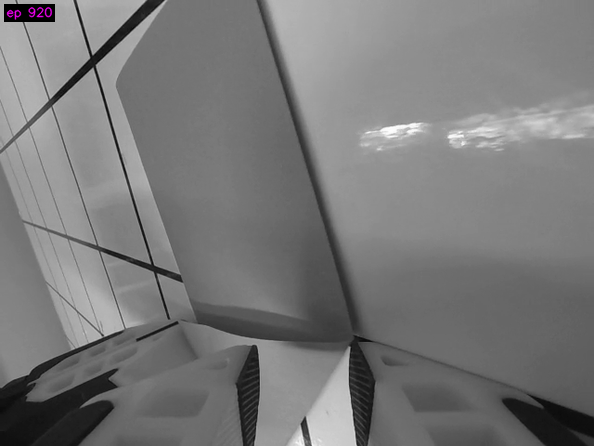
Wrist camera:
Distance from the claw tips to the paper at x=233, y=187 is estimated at 5 centimeters.
